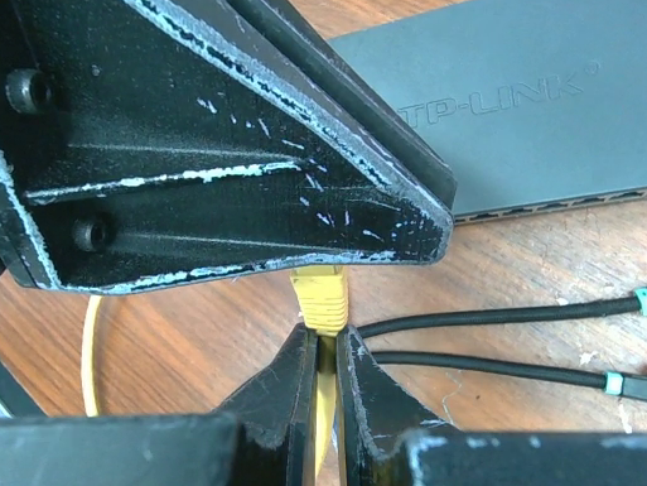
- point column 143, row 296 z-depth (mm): 299
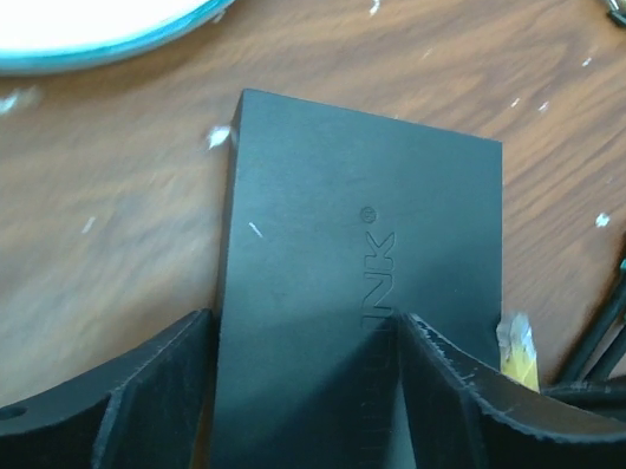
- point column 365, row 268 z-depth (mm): 149
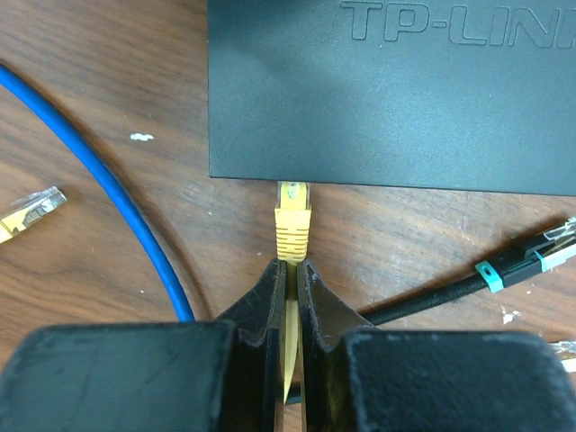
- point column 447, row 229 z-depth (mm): 144
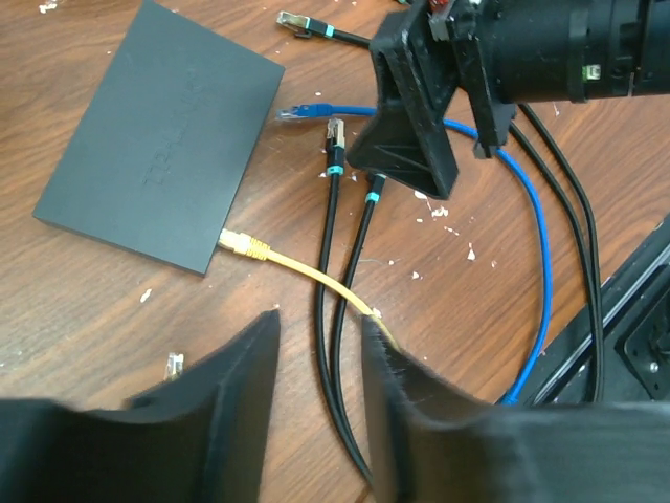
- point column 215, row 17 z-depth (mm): 305
